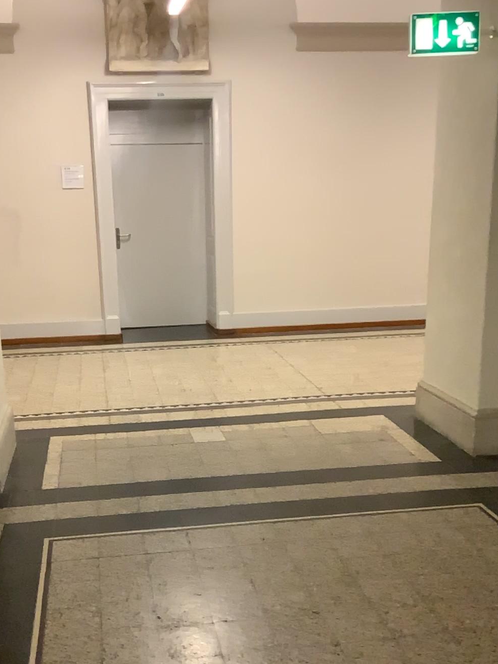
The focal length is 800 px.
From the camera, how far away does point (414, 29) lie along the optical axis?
4418mm

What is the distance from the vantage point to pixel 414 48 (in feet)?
14.5

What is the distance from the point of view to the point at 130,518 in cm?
375

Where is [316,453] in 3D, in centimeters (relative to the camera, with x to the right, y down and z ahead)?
(38, 70, 460)

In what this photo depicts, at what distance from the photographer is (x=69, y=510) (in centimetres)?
383

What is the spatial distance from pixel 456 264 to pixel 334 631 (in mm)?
2696

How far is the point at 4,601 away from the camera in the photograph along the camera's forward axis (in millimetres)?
2968

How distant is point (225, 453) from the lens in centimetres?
461

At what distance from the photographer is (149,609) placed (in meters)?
2.92

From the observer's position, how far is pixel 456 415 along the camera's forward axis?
483 cm

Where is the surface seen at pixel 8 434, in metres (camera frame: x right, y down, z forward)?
(-1.47, 0.63, 4.83)

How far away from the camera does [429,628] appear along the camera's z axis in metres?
2.80

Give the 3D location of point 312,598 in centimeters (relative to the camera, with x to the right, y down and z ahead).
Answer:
(24, 101, 302)
